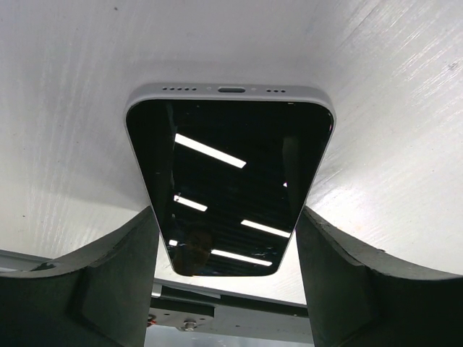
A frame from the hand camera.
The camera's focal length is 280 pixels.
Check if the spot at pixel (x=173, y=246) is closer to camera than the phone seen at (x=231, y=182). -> no
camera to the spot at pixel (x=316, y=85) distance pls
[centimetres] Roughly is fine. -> That's 9 centimetres.
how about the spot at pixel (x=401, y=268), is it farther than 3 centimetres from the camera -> yes
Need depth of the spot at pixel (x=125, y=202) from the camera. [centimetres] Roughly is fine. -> Depth: 14 centimetres.
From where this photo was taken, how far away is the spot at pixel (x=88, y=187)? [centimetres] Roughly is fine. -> It's about 13 centimetres away.
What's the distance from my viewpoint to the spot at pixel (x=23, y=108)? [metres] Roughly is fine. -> That's 0.10 metres.
